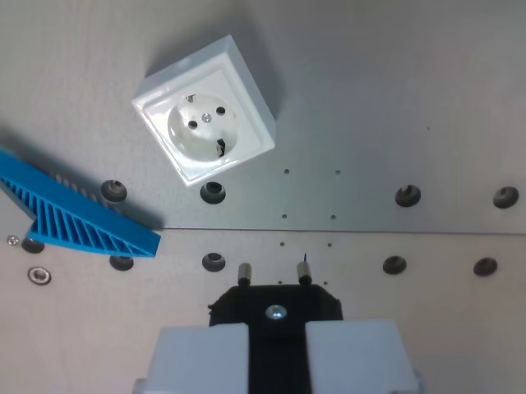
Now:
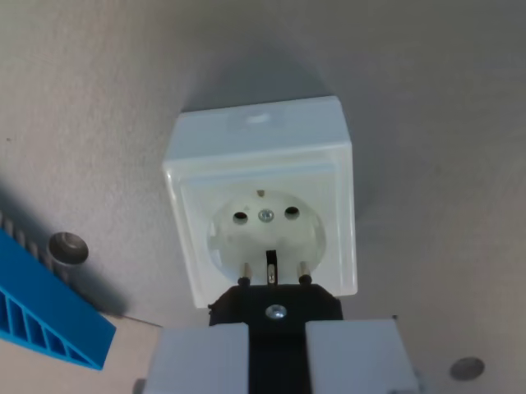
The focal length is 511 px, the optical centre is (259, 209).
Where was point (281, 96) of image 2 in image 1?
[197, 46]
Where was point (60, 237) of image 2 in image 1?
[107, 185]
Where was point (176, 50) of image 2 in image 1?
[127, 41]
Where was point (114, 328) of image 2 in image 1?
[159, 236]
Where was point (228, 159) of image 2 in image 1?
[164, 86]
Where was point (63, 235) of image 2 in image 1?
[108, 183]
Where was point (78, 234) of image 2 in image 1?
[116, 179]
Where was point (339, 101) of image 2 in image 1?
[232, 36]
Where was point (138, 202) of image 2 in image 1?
[142, 145]
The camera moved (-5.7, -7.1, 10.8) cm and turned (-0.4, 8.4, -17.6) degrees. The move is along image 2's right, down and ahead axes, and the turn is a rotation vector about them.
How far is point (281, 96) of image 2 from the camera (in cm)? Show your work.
Match in image 1: (197, 46)
Lens distortion: small
Corrected for the turn = (197, 46) rotated by (0.4, -8.4, 17.6) degrees = (175, 16)
Parallax in x = 175 - 281 = -106 px
Pixels from centre = 175 - 259 = -84 px
Depth = (focal length * move right - pixels from centre * move ahead) / parallax = (511 * (-5.7) - (-84) * 10.8) / (-106) = (-2912.7 - (-907.2)) / (-106) = -2005.5 / (-106) = 18.9 cm
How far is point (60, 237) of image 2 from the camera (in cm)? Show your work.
Match in image 1: (107, 185)
Lens distortion: small
Corrected for the turn = (107, 185) rotated by (0.4, -8.4, 17.6) degrees = (38, 121)
Parallax in y = 121 - 237 = -116 px
Pixels from centre = 121 - 209 = -88 px
Depth = (focal length * move down - pixels from centre * move ahead) / parallax = (511 * (-7.1) - (-88) * 10.8) / (-116) = (-3628.1 - (-950.4)) / (-116) = -2677.7 / (-116) = 23.1 cm
